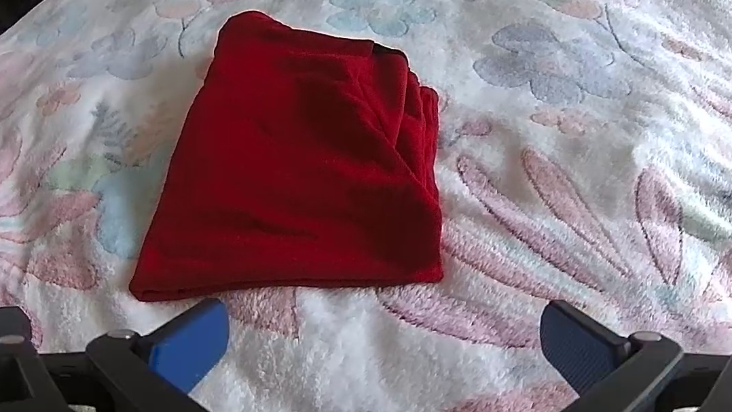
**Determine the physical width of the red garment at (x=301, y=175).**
~21.5 cm.

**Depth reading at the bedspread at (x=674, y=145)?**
~40.8 cm.

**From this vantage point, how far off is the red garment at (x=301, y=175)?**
~37.0 cm.

